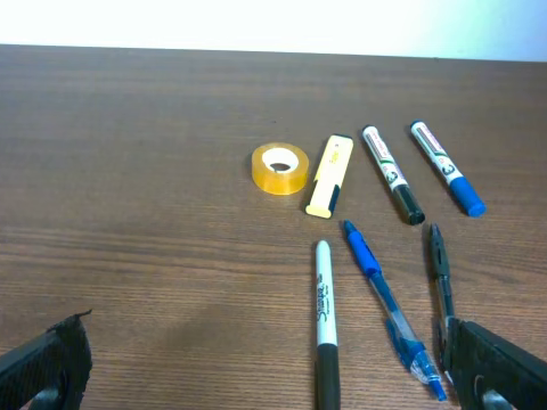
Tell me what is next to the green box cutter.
The box cutter is actually pale yellow, and a roll of yellow tape is next to it.

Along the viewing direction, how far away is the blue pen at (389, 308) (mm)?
253

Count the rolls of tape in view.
There is one roll of tape.

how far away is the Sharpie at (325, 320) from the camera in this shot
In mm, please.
239

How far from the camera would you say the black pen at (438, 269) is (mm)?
275

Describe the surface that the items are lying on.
The items are lying on a dark brown surface with a wood-grain pattern.

